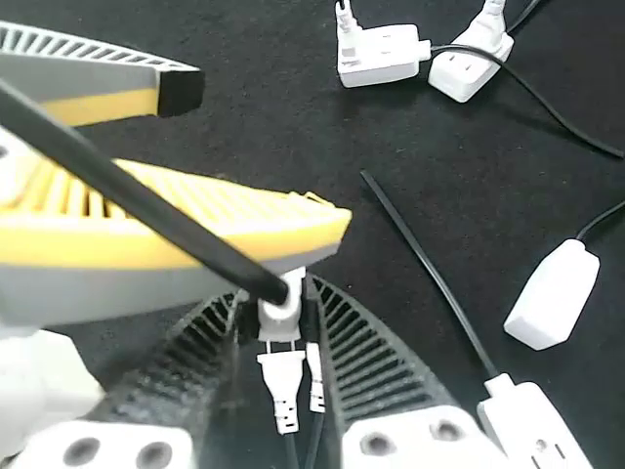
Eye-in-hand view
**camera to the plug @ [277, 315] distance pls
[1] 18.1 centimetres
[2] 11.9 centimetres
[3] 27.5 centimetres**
2

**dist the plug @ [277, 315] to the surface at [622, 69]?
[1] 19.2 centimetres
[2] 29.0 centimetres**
2

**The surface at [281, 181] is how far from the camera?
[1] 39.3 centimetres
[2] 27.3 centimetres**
2

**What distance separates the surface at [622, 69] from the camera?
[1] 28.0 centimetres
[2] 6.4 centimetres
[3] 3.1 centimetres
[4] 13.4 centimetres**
1

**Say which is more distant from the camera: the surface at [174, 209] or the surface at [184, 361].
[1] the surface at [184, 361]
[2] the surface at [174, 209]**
1

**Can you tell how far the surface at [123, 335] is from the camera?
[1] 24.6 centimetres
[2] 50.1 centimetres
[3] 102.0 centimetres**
1

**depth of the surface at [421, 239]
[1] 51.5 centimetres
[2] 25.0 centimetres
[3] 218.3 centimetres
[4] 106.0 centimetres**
2

